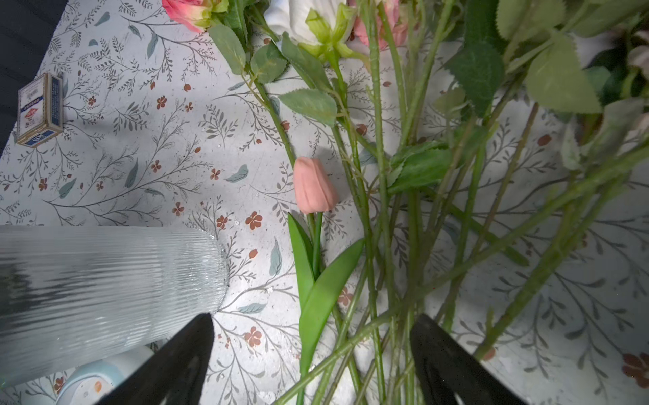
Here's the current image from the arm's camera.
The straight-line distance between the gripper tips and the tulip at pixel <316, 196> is 4 inches.
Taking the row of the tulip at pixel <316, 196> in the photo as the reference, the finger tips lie below it.
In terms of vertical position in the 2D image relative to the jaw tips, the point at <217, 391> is further down.
